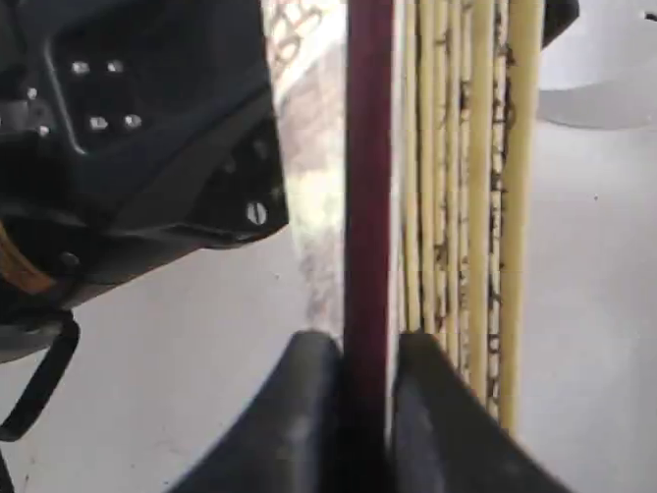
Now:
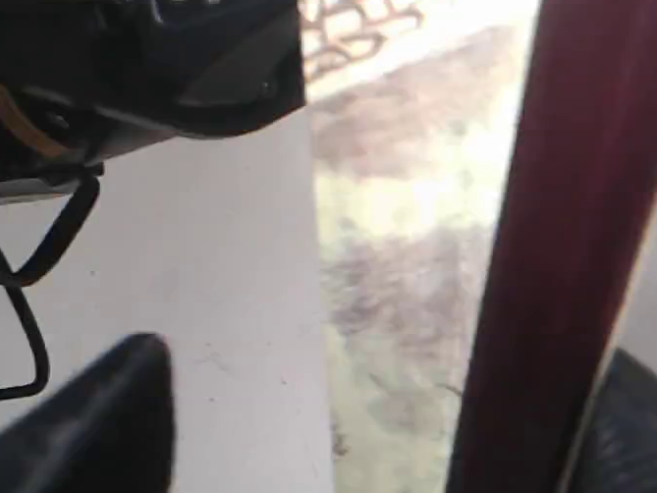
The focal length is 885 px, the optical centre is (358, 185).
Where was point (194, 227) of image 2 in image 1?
[150, 308]
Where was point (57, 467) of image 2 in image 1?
on the gripper
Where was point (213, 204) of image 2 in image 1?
[168, 285]
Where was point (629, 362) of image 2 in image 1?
on the gripper
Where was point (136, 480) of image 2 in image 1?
on the gripper
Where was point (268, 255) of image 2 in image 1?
[221, 334]
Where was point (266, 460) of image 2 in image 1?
out of view
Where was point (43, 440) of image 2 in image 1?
on the gripper
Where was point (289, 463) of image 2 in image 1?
out of view
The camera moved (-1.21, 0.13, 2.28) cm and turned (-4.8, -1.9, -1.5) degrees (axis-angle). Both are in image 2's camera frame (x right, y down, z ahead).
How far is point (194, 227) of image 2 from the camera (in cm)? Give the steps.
Match in image 1: (150, 308)
Lens distortion: small
Corrected for the turn = (150, 308) rotated by (4.8, 1.9, 1.5) degrees = (180, 228)
Parallax in x = 180 - 194 = -14 px
Pixels from centre = 180 - 358 = -178 px
Depth = (focal length * move right - pixels from centre * move ahead) / parallax = (885 * (-1.21) - (-178) * 2.28) / (-14) = (-1070.85 - (-405.84)) / (-14) = -665.01 / (-14) = 47.5 cm
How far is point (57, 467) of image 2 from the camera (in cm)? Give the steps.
Match in image 1: it moves with the camera, so can't triangulate
Estimated depth: about 8.1 cm
